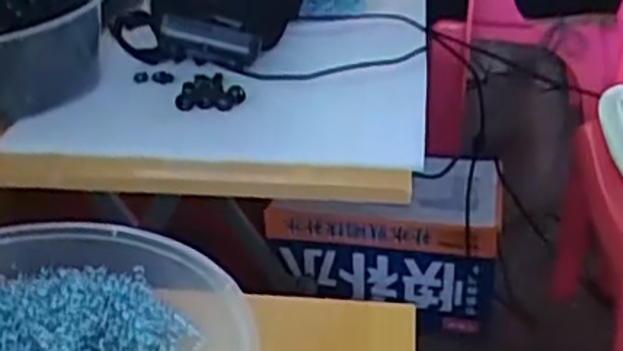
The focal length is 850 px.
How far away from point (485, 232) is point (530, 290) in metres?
0.168

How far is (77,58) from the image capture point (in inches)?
31.43

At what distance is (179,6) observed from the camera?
0.913 metres

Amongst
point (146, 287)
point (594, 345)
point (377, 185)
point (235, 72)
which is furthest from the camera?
point (594, 345)

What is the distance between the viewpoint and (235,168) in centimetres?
69.9

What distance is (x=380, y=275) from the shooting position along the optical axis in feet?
4.107

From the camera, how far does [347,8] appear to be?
100.3 centimetres

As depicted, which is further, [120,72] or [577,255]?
[577,255]

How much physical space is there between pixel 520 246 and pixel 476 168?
0.582 feet

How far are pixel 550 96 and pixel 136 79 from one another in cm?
110.0

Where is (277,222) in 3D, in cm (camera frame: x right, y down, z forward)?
(-4.9, 6.6, 119.3)

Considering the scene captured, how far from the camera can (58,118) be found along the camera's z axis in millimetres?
801

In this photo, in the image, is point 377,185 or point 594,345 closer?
point 377,185

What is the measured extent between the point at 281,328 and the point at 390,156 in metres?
0.571

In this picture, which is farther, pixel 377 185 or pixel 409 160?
pixel 409 160

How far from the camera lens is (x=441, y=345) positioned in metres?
1.234

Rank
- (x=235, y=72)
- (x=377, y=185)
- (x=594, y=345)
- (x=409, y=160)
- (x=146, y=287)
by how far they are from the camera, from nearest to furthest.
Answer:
(x=146, y=287) → (x=377, y=185) → (x=235, y=72) → (x=409, y=160) → (x=594, y=345)

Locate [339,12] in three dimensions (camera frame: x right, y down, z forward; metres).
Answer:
(0.032, -0.188, 0.980)

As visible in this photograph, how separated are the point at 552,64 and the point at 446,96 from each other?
0.524m

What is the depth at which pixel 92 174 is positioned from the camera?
706 mm

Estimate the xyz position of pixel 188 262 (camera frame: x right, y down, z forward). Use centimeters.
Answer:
(-6.5, 4.6, 44.5)

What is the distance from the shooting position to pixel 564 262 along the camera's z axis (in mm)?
1313

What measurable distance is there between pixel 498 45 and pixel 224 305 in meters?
1.294
